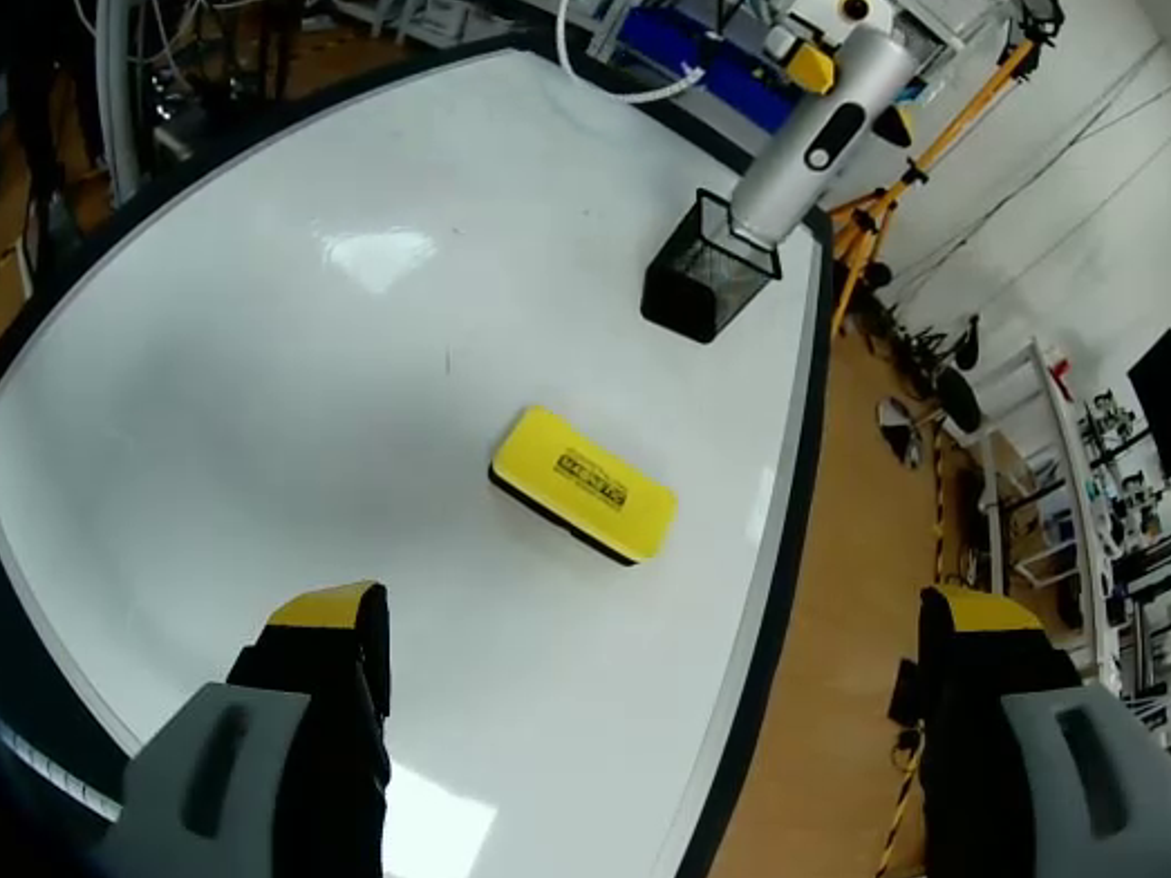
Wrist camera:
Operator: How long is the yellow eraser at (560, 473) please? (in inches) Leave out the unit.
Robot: 4.2
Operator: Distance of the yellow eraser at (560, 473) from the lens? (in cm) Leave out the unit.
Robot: 26.4
